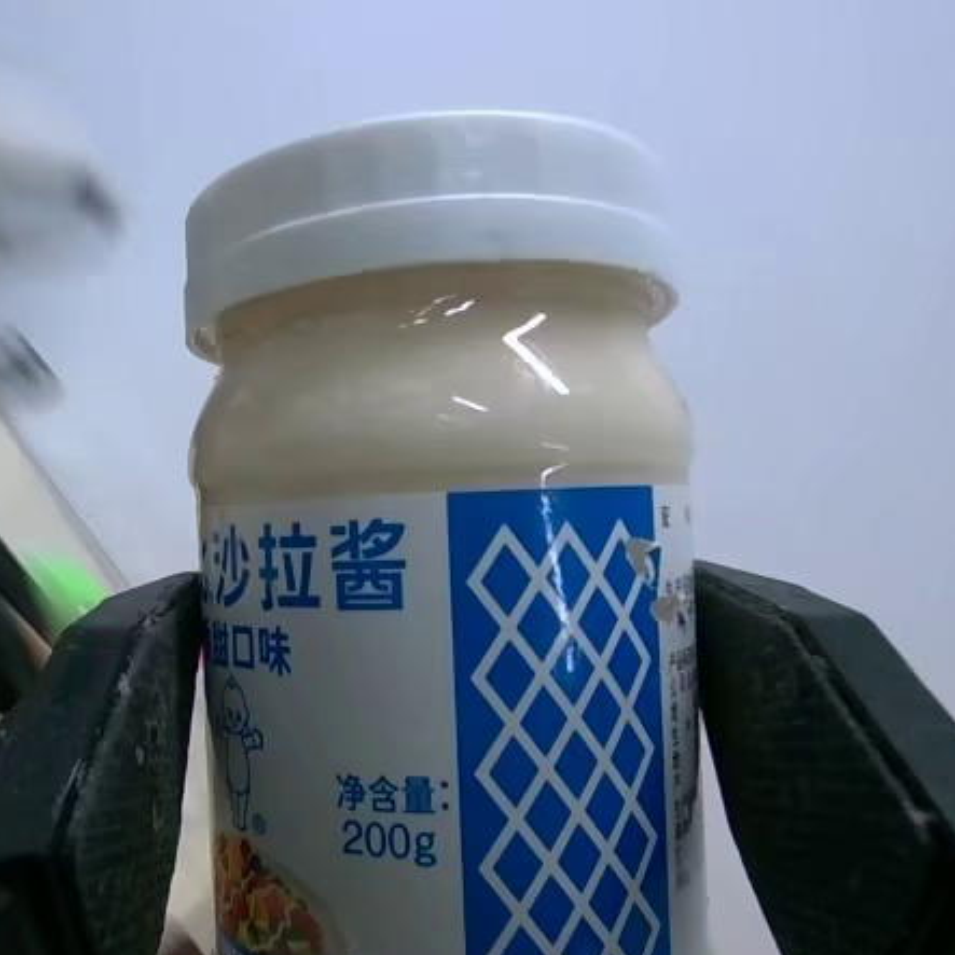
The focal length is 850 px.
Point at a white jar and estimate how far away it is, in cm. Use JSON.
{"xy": [440, 440], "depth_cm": 7.3}
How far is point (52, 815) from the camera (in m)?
0.060
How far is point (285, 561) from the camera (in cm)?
8.0
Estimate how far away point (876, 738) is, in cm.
6.4
